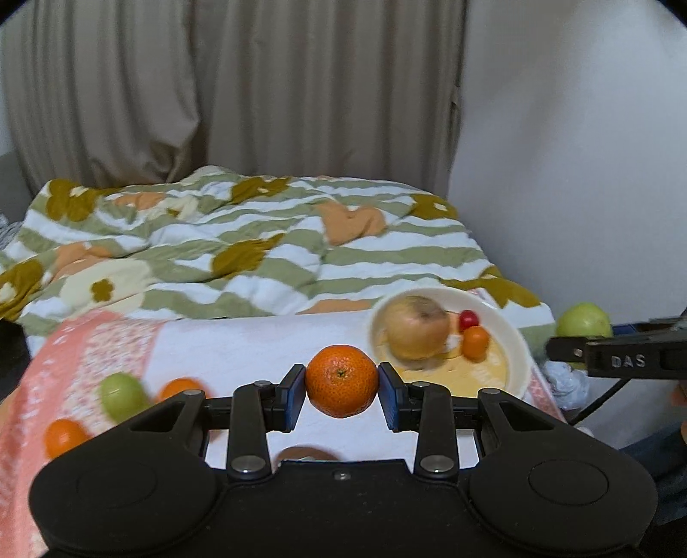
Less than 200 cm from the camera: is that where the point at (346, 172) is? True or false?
true

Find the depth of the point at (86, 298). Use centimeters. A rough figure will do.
60 cm

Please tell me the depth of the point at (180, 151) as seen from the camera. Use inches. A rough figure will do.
42 in

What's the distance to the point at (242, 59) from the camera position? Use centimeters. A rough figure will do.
96 cm

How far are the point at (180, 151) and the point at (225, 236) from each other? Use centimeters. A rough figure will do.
56 cm

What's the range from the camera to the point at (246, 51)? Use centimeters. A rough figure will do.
95 cm

